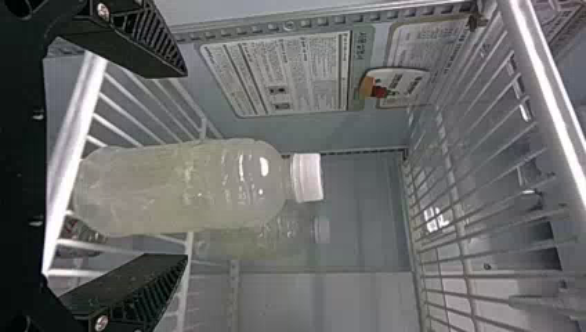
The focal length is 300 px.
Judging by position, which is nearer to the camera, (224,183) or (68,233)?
(224,183)

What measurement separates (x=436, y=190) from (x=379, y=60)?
167mm

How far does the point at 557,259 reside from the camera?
428 mm

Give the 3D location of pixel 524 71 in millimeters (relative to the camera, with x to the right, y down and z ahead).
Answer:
(129, -53, 169)

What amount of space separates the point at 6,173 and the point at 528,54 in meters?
0.230

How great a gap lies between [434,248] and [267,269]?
0.830ft

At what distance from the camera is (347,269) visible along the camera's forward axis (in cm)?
46.9

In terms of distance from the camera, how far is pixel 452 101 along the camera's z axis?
0.964 feet

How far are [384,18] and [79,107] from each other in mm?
236

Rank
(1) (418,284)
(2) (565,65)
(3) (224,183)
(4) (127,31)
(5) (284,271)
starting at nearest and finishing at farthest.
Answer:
1. (4) (127,31)
2. (3) (224,183)
3. (2) (565,65)
4. (1) (418,284)
5. (5) (284,271)

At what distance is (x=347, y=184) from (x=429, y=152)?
172mm

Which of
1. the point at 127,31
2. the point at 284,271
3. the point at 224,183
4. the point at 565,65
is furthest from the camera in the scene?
the point at 284,271

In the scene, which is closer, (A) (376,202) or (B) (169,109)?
(B) (169,109)

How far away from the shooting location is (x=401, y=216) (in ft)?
1.610

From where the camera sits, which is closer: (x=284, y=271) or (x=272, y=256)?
(x=272, y=256)

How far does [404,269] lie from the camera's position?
0.460 metres

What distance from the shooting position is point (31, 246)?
0.076 meters

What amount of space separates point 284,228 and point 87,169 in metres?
0.192

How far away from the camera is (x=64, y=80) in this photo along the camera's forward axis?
1.044 ft

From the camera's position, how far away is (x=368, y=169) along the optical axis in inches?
20.50

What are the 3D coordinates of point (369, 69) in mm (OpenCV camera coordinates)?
(74, -97, 308)

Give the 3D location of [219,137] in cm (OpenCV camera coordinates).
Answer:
(-11.3, -3.9, 43.0)

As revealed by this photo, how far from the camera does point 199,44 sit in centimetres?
27.4
